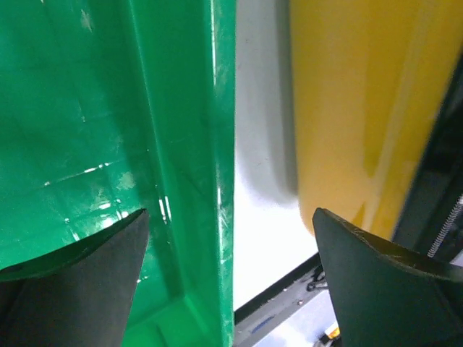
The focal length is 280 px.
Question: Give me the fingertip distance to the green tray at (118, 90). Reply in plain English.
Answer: Straight-line range from the fingertips to the green tray at (118, 90): 8.1cm.

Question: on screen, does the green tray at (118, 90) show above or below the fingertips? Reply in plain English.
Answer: The green tray at (118, 90) appears above the fingertips in the picture.

